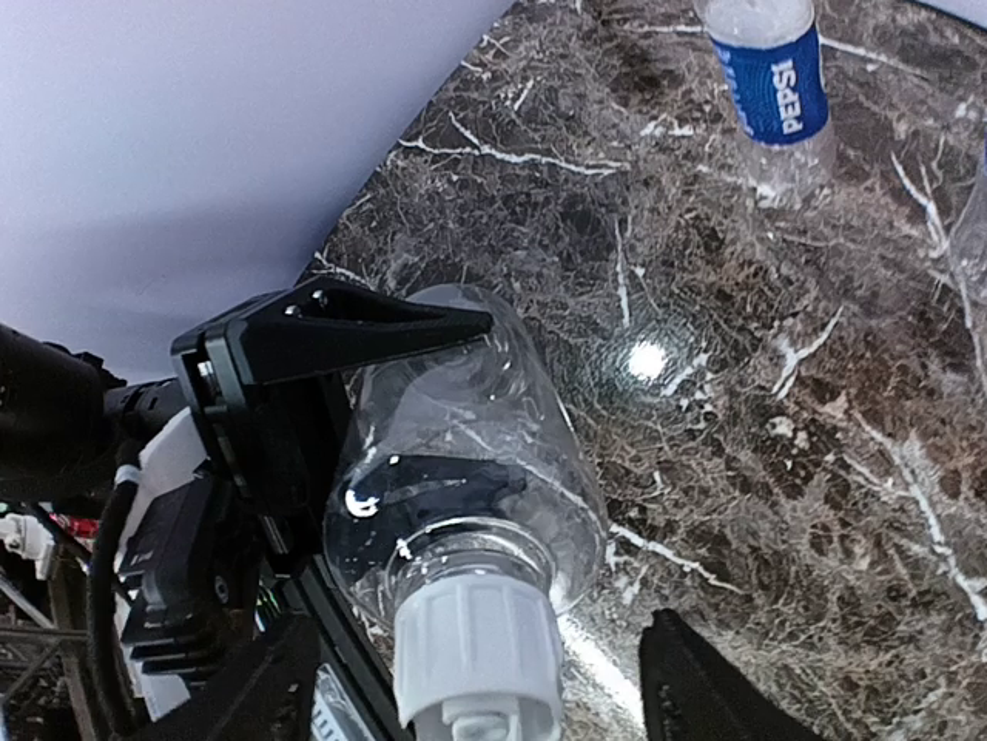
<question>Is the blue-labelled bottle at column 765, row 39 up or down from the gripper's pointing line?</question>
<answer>up</answer>
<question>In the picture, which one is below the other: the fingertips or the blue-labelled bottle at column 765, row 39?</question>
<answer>the fingertips</answer>
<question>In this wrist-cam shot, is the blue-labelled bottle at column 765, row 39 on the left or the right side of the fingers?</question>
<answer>right</answer>
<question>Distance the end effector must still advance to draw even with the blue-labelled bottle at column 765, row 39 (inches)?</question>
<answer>6.6</answer>
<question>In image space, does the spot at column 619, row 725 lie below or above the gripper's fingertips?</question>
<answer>below</answer>
